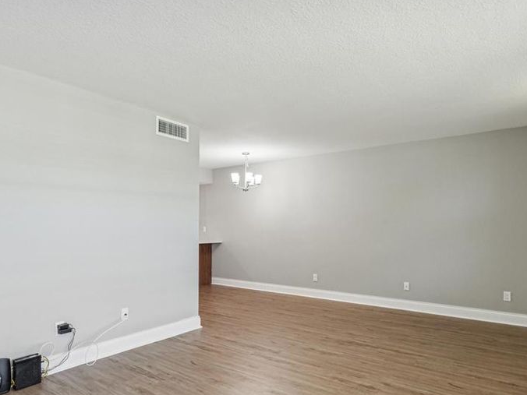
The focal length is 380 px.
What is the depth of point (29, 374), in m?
2.910
